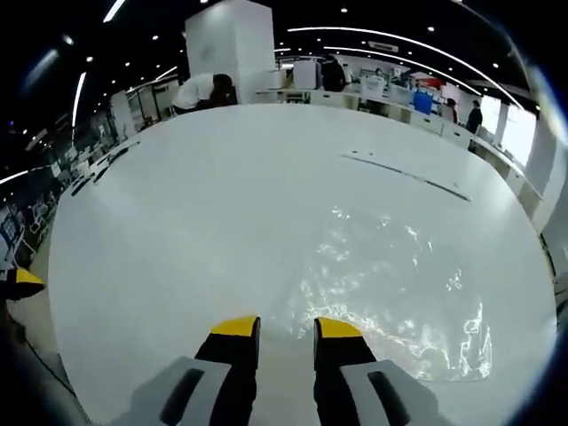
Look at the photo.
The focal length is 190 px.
> From the camera, how far is the spot at (265, 95)? Report lengths in inches. Digits only.
79.5
> how far away is the white desk at (222, 204) from the camera in this shot
Report lengths in inches. Digits only. It may not be in the frame, in which case answer "N/A".
9.8
